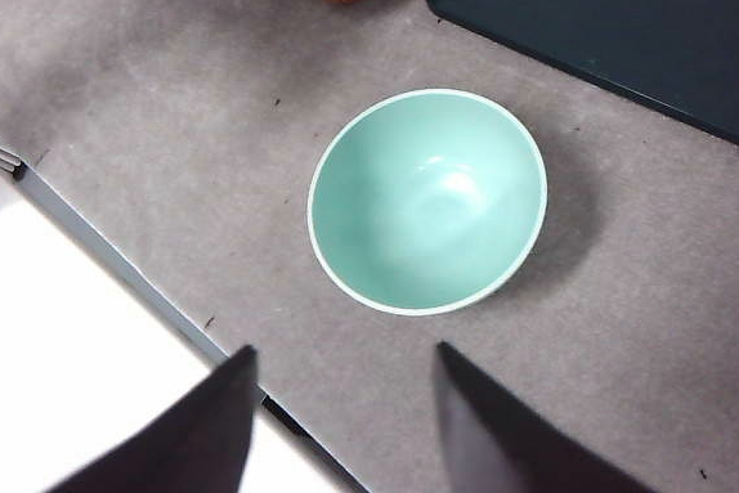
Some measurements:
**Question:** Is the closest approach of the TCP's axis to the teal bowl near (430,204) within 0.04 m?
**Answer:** No.

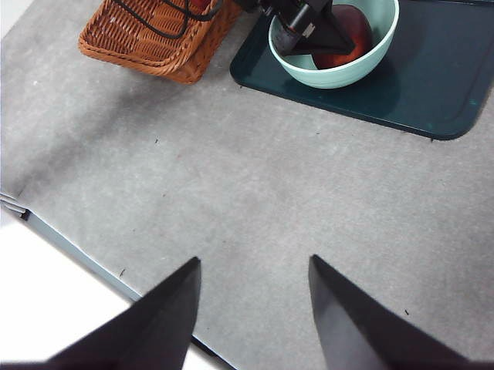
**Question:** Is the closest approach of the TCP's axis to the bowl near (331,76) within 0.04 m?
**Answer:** No.

